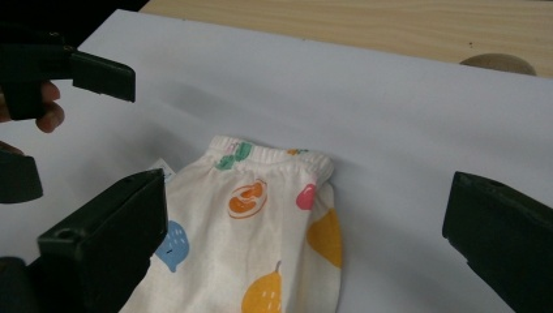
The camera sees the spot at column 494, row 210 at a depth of 0.071 m.
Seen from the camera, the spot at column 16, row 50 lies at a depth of 0.164 m.
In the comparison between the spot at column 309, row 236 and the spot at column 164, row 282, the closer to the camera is the spot at column 309, row 236.
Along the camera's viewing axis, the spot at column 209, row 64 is 0.301 m out.
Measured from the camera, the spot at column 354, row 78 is 0.218 m away.
